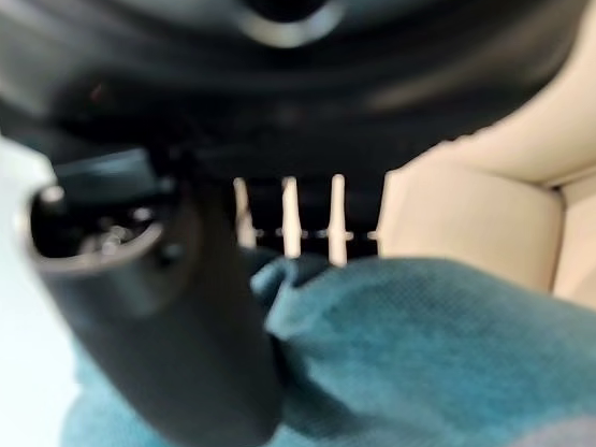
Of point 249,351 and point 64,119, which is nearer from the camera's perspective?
point 64,119

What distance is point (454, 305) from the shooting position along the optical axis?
0.097 meters

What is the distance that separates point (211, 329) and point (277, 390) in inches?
1.48

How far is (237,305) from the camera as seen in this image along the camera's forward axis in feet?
0.255

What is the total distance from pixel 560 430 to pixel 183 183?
12.1 cm

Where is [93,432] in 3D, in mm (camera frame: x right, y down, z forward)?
(-71, 73, 111)

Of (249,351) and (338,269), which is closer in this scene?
(249,351)

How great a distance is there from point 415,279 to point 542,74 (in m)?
0.061

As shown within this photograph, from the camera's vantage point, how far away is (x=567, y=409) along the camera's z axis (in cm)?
8.6

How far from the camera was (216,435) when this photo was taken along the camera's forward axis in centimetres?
8.6

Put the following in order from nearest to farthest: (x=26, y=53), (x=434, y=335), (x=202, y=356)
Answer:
(x=26, y=53) → (x=202, y=356) → (x=434, y=335)

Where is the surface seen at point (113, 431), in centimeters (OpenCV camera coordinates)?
(-6.4, 7.2, 10.9)

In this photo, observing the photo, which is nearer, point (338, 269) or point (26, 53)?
point (26, 53)

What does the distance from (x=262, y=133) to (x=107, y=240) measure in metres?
0.035

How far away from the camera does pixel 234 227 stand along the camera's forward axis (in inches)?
3.24

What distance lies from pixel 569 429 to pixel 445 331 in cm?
4.3

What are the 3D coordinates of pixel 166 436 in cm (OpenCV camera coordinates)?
(-3.5, 5.7, 8.4)

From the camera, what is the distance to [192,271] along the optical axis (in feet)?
0.212

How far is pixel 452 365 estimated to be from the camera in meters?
0.094

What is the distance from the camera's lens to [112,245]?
60 millimetres

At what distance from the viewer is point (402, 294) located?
0.098 metres

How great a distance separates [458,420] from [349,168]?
0.269 feet

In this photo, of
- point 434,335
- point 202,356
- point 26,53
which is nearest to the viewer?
point 26,53
